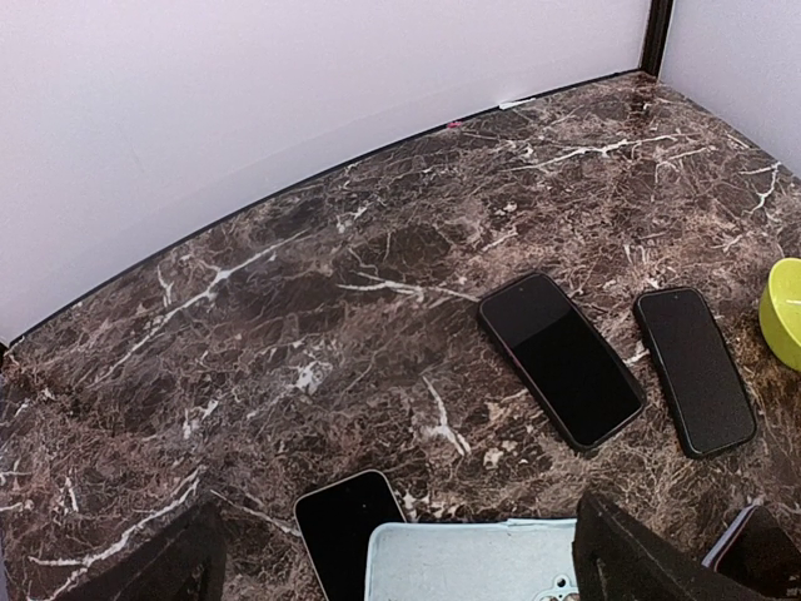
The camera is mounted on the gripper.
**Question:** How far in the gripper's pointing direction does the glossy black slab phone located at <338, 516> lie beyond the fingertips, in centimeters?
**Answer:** Looks like 12.3 centimeters.

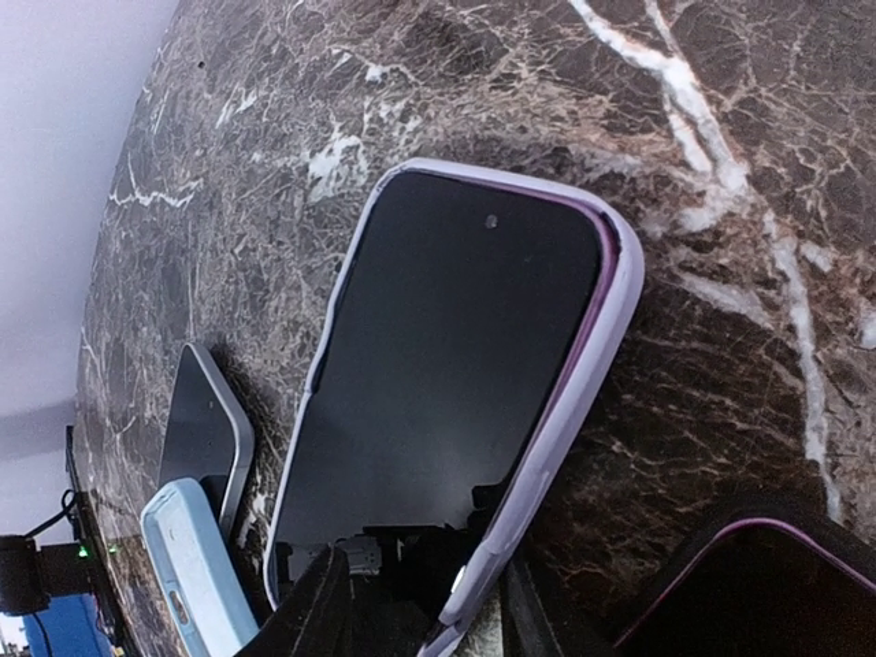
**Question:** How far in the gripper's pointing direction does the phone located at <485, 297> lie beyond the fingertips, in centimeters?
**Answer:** Looks like 2.1 centimeters.

